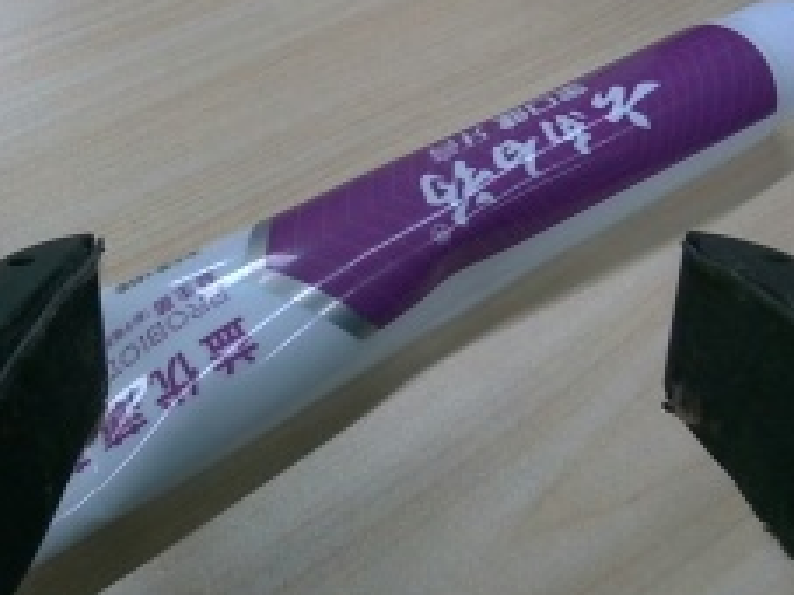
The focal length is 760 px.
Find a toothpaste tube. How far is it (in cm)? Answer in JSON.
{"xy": [260, 320], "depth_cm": 12.5}
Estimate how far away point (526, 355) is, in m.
0.14
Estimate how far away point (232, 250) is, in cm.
13.7
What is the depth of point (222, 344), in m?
0.12
